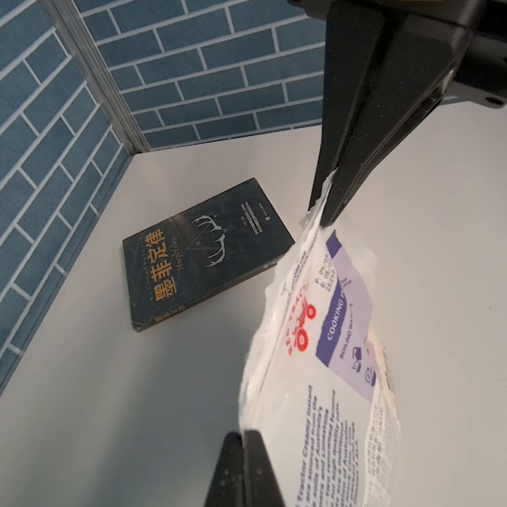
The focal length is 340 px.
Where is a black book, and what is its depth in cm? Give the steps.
Pixel: (221, 241)
Edges: (128, 287), (277, 215)
Apparent size = √((277 − 128)² + (287 − 215)²) = 165 px
True size ≈ 20.5 cm
Distance = focal length × true size ÷ apparent size = 340 × 20.5 ÷ 165 = 42.2 cm
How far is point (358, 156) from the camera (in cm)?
13.1
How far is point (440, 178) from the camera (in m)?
0.403
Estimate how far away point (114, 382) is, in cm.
36.1
